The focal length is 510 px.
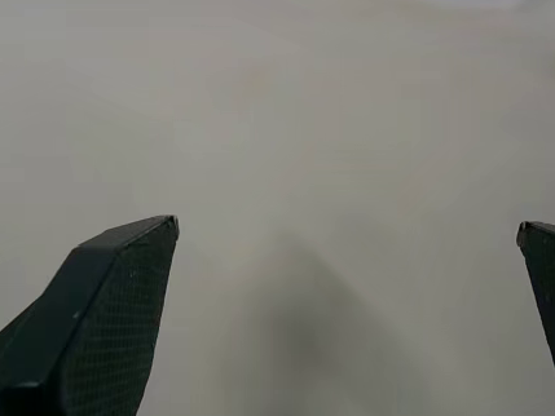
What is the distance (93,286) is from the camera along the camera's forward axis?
6.8 centimetres

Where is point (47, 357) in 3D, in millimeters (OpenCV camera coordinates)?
(-26, 17, 60)

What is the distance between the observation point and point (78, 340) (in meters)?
0.063

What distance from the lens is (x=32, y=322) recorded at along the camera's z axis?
64 mm

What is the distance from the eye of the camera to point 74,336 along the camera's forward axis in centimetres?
6.2

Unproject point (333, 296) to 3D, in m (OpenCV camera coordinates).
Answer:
(0.015, 0.024, 0.135)

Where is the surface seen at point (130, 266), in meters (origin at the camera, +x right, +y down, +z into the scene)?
(-0.022, 0.009, 0.078)

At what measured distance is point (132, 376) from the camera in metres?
0.078

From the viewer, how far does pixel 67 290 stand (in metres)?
0.068

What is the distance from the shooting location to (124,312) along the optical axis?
3.00 inches

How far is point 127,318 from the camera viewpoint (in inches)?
3.02

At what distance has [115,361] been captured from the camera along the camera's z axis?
73 mm
